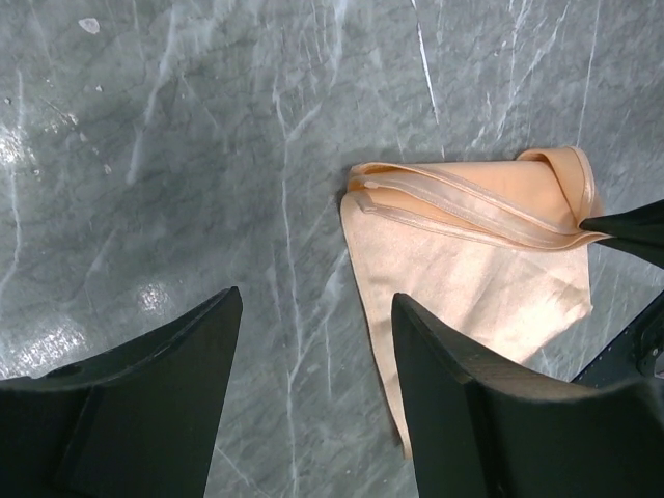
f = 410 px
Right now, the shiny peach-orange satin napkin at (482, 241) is 190mm from the gripper tips.
